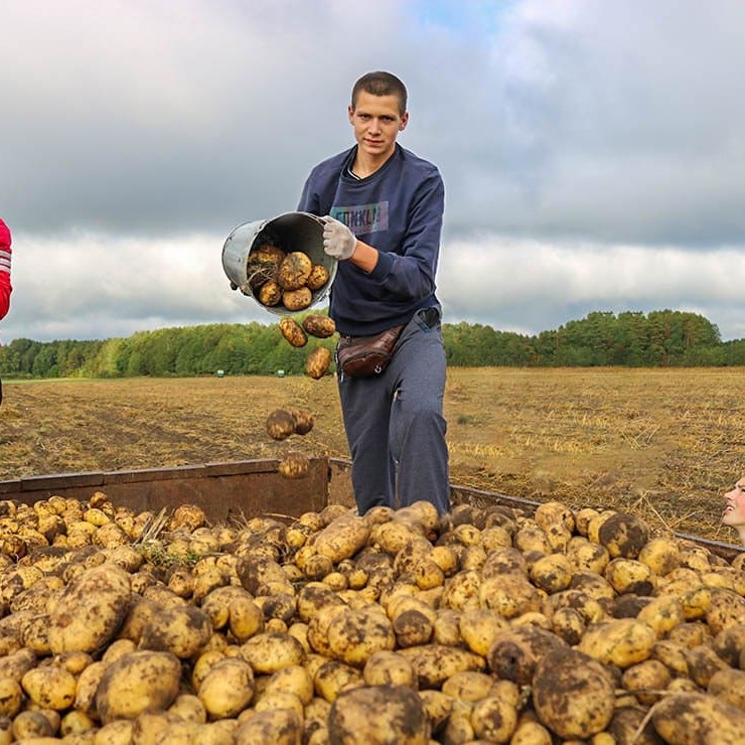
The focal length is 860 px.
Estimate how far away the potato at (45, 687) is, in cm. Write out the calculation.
Edge pixels: (21, 683), (77, 683)
Real size ≈ 13.8 cm
Apparent size = 77 - 21 = 56 px
Depth = focal length · real size / apparent size = 860 · 13.8 / 56 = 211.9 cm
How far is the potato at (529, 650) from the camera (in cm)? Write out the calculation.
Edge pixels: (497, 677), (545, 630)
Real size ≈ 16.5 cm
Apparent size = √((545 - 497)² + (677 - 630)²) = 67 px
Depth = focal length · real size / apparent size = 860 · 16.5 / 67 = 211.8 cm
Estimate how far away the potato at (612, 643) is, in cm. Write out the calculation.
Edge pixels: (578, 645), (655, 644)
Real size ≈ 18.9 cm
Apparent size = √((655 - 578)² + (645 - 644)²) = 77 px
Depth = focal length · real size / apparent size = 860 · 18.9 / 77 = 211.1 cm
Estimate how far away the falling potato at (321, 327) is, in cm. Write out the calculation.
Edge pixels: (302, 326), (335, 326)
Real size ≈ 16.1 cm
Apparent size = 335 - 302 = 33 px
Depth = focal length · real size / apparent size = 860 · 16.1 / 33 = 419.6 cm
